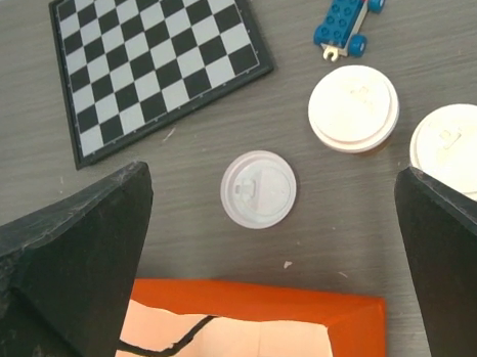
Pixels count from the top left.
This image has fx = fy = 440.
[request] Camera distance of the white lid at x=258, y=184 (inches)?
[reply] approx. 21.3 in
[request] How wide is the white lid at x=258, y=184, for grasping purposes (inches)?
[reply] approx. 3.6 in
